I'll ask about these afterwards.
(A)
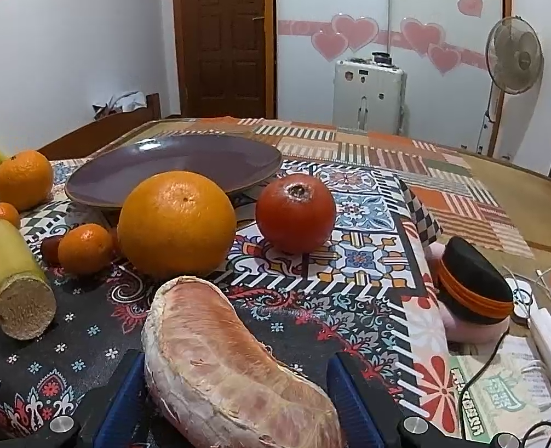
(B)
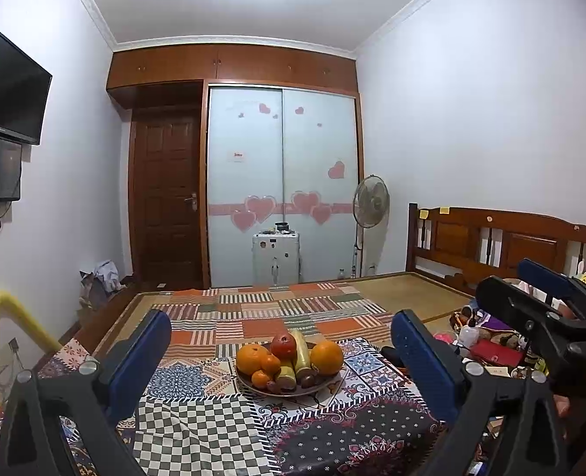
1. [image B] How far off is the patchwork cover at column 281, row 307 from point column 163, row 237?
7 ft
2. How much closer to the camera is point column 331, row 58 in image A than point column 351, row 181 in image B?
2 ft
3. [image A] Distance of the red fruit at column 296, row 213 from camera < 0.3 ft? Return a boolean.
False
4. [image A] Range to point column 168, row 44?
8 ft
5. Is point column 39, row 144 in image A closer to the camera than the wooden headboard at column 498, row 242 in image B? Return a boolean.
False
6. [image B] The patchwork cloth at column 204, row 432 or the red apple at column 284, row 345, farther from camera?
The red apple
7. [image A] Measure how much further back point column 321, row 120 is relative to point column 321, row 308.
6 ft
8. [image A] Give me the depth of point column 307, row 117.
7 ft
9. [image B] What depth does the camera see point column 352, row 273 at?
9 ft
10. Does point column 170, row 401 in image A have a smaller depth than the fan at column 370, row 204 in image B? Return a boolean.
True
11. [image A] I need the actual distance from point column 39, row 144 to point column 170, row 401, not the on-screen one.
6 ft
